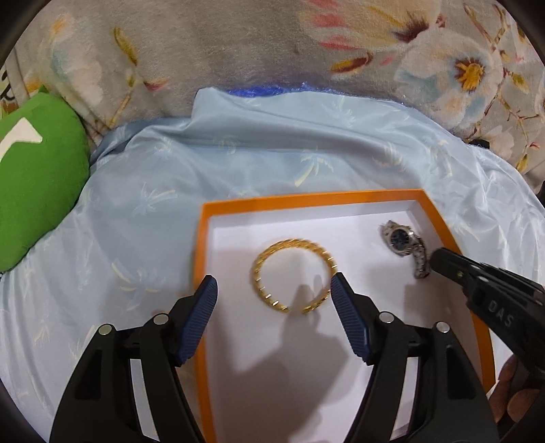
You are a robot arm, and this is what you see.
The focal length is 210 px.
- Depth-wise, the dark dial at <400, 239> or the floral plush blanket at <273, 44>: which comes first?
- Should be the dark dial.
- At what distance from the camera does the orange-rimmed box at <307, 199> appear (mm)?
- 165 millimeters from the camera.
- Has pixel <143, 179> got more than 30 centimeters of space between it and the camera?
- nope
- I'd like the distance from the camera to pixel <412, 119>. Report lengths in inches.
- Maybe 7.5 inches.
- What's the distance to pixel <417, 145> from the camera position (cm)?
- The depth is 18.8 centimeters.
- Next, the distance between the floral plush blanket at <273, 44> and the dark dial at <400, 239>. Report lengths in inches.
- approx 9.8 inches
